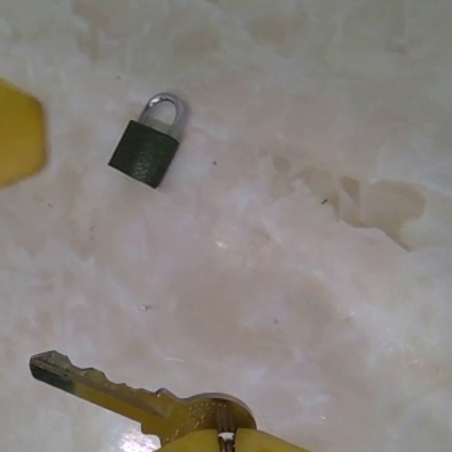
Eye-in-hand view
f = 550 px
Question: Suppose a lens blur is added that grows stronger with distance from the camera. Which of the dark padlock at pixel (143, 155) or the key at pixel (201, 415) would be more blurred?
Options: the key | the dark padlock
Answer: the dark padlock

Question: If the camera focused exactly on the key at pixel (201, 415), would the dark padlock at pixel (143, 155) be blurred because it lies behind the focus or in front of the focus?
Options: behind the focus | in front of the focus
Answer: behind the focus

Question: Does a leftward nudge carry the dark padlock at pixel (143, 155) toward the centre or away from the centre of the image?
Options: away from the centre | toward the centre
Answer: away from the centre

